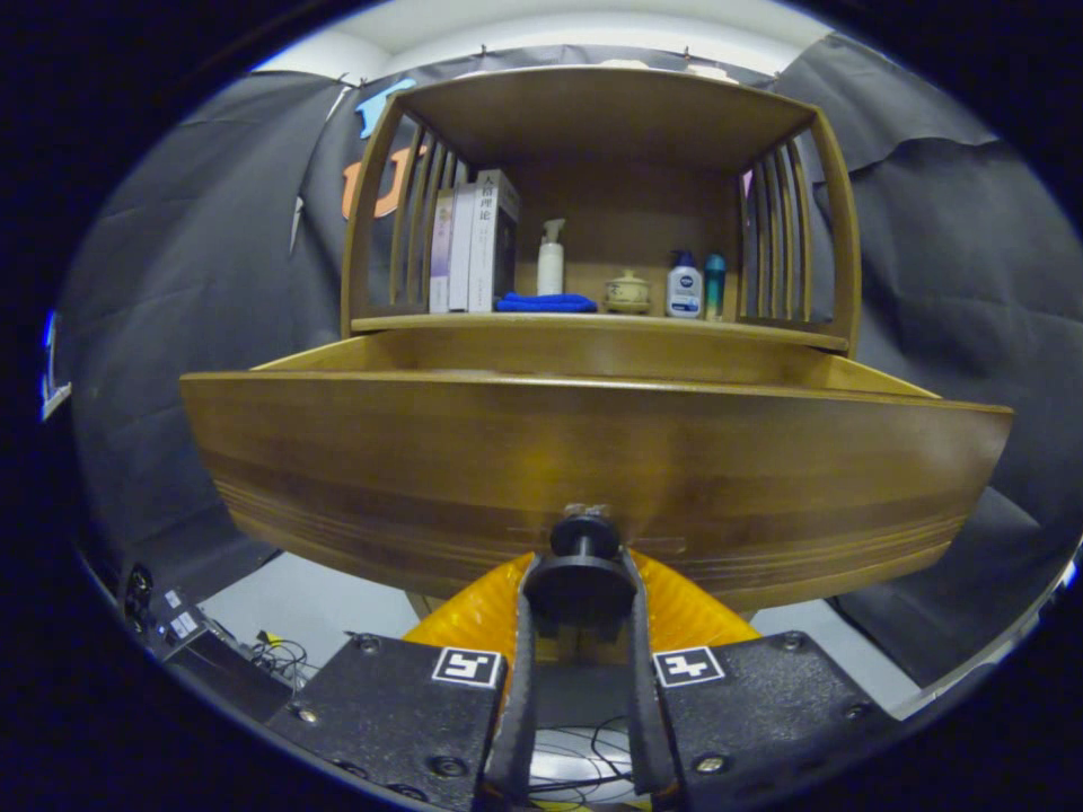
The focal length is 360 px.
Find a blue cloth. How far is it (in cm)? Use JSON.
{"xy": [563, 302], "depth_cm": 52.4}
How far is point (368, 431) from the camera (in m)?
0.14
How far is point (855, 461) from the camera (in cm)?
13.9
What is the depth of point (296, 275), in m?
0.82
